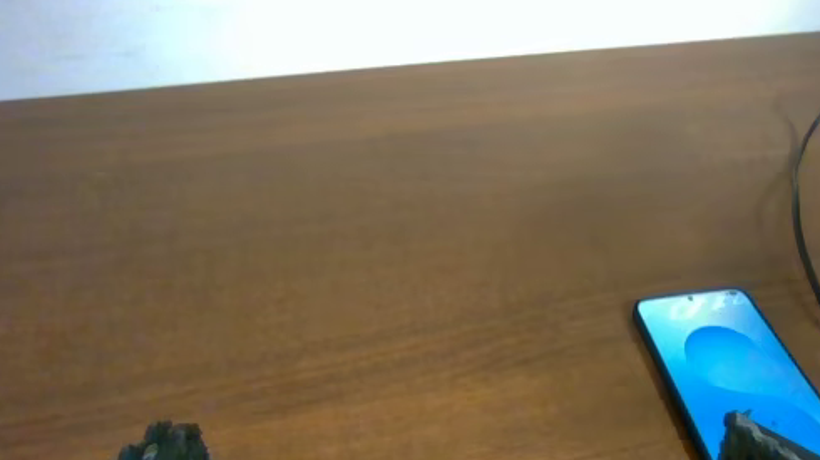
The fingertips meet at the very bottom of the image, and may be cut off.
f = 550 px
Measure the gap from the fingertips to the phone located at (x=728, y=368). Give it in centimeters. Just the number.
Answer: 25.2
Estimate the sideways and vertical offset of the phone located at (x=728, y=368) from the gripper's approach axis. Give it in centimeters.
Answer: right: 14.5, down: 11.4
